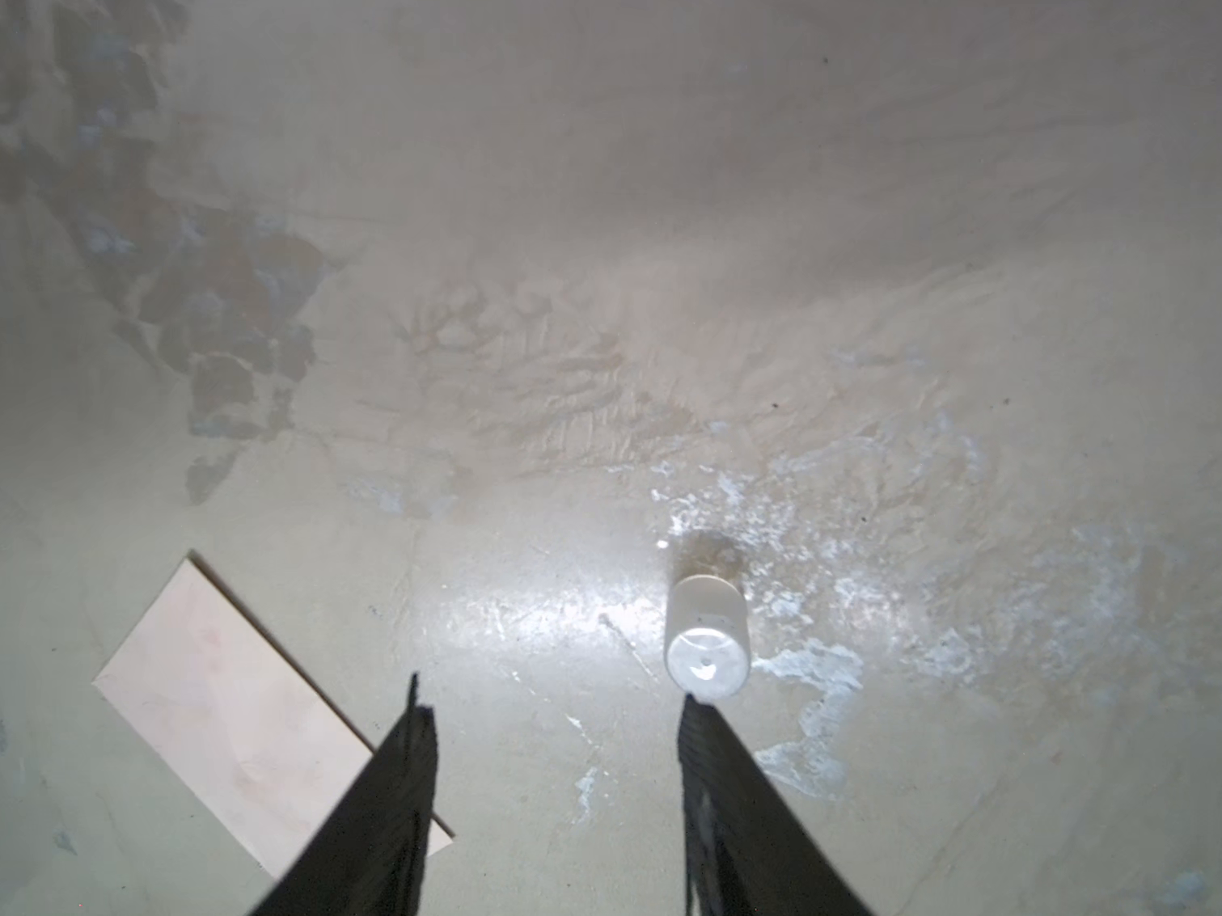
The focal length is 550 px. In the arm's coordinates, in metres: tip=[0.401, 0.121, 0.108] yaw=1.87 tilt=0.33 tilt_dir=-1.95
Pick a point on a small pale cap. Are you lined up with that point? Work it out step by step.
Small pale cap: at (708, 635)
Where the gripper would land: (626, 522)
Offset right in the picture ≈ 0.028 m
Offset up in the picture ≈ -0.019 m
Picture right, in the arm's axes = (cos(yaw), sin(yaw)) = (cos(1.87), sin(1.87)) = (-0.295, 0.956)
Picture up, in the arm's axes = (-sin(yaw), cos(yaw)) = (-0.956, -0.295)
Move = offset right × picture right + offset up × picture up = 0.028 × (-0.295, 0.956) + (-0.019) × (-0.956, -0.295) = (0.010, 0.032) m
Goal = tip + move = (0.401, 0.121) + (0.010, 0.032) = (0.411, 0.153) m
Distance to move = √(0.010² + 0.032²) = 0.034 m
Lined up (within 0.02 m)? 0.034 ≥ 0.02, so no
